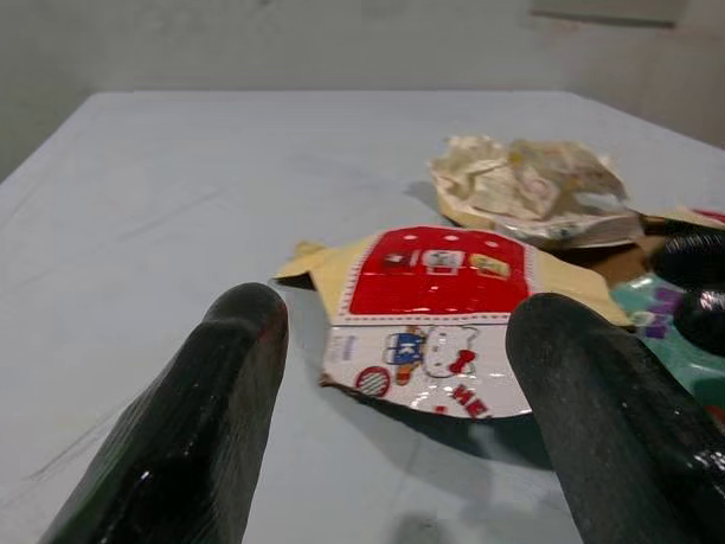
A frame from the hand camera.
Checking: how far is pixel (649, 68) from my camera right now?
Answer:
Pixel (649, 68) sits about 0.892 metres away.
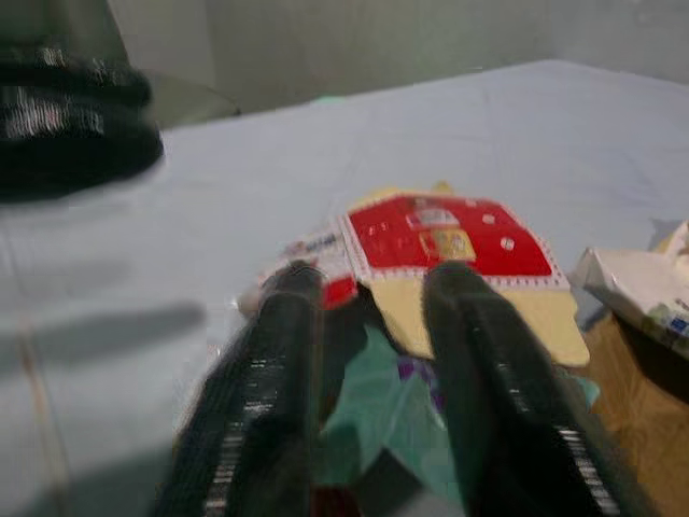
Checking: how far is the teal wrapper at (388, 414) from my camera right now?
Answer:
The teal wrapper at (388, 414) sits about 0.117 metres away.
